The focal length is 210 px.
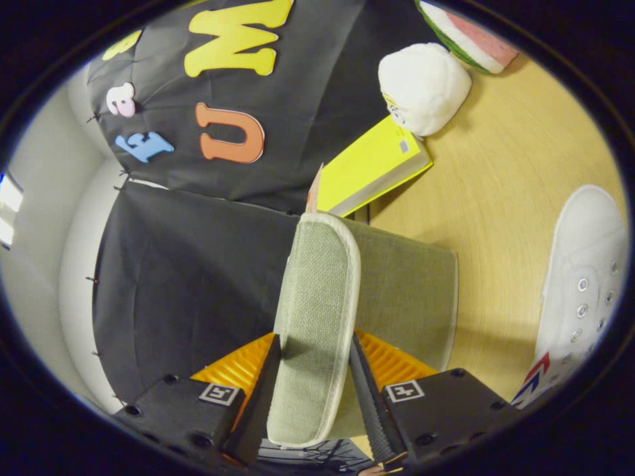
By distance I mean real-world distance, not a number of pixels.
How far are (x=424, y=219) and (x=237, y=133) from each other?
28.87 inches

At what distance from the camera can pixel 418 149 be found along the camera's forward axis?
0.873ft

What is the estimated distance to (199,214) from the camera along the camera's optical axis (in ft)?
3.382

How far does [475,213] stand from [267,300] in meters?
1.028

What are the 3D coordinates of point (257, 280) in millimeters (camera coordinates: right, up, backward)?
(-304, -247, -1035)

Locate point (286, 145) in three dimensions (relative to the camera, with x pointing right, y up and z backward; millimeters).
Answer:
(-112, 386, -697)

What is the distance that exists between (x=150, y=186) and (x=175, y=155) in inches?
17.35

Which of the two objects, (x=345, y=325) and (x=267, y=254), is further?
(x=267, y=254)

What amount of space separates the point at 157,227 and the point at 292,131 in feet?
3.240

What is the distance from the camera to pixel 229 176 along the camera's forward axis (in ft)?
2.980

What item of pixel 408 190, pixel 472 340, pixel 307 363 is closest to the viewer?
pixel 307 363

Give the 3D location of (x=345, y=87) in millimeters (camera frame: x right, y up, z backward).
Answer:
(78, 474, -435)

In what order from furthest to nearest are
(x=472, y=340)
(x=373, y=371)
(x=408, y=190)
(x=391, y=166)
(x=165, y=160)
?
(x=165, y=160)
(x=408, y=190)
(x=391, y=166)
(x=472, y=340)
(x=373, y=371)

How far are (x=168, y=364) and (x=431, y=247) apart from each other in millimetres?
1406

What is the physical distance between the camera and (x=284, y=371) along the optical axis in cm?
11.4

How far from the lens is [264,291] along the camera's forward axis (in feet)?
3.394

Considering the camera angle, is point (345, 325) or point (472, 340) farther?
point (472, 340)

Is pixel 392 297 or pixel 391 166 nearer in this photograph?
pixel 392 297

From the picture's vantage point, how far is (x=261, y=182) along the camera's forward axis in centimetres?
91.5

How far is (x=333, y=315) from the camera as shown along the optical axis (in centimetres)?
12.1

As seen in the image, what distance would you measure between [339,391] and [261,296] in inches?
39.44

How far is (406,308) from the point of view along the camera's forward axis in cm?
15.7

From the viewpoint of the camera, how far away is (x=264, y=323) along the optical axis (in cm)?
101.0
